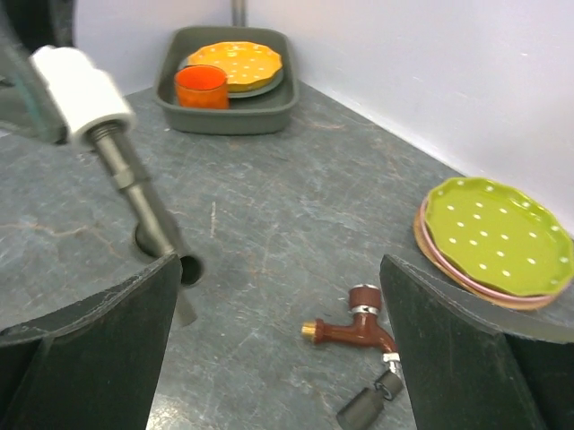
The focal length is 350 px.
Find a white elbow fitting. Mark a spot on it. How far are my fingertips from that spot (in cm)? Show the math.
Where the fingertips would meet: pixel (280, 264), depth ≈ 14.9 cm
White elbow fitting: pixel (88, 100), depth ≈ 18.0 cm
Ahead = object depth − fingertip depth = 18.0 − 14.9 = 3.1 cm
Right of the fingertips ≈ -10.0 cm
Down from the fingertips ≈ -8.1 cm
Distance = √(ahead² + right² + down²) = √(3.1² + (-10.0)² + (-8.1)²) = 13.2 cm
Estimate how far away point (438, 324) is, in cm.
9.6
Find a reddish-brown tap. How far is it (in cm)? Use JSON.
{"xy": [365, 331], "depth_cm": 37.9}
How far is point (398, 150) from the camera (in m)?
0.641
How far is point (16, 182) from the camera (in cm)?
51.5
